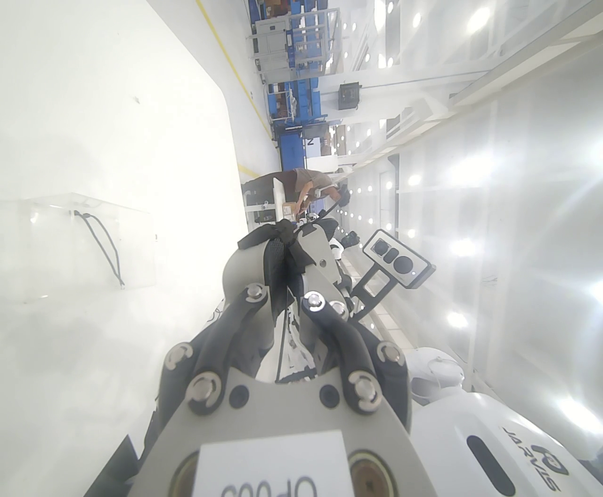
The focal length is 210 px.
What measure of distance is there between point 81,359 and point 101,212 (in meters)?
0.159

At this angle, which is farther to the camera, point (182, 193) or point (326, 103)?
point (326, 103)

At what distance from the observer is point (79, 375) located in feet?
0.690

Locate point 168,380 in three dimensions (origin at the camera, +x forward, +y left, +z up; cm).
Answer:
(6.8, 3.9, -4.3)

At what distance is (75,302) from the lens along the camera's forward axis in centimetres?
21.3

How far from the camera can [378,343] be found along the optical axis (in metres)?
0.077

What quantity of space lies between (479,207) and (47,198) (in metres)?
5.118

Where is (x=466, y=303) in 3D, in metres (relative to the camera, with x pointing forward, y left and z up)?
(4.050, -3.392, -1.086)

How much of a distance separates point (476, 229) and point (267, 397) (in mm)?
5088

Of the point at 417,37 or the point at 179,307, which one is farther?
the point at 417,37

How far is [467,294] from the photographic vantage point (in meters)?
4.012

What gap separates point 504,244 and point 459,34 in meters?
3.860

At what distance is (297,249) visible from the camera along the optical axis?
0.135 metres

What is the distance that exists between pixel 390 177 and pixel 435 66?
2.546 metres

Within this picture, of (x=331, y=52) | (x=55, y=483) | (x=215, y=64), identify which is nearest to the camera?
(x=55, y=483)

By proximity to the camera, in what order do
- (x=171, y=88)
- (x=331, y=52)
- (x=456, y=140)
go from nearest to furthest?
(x=171, y=88) < (x=456, y=140) < (x=331, y=52)

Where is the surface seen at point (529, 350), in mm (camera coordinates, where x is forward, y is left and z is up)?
(3144, -3586, -1548)

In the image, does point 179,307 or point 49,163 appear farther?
point 179,307

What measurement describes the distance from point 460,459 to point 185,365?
49.5 centimetres

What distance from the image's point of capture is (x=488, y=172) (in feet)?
11.792

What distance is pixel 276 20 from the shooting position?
167.08 inches

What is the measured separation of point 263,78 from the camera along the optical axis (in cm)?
490.6

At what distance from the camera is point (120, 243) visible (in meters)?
0.270
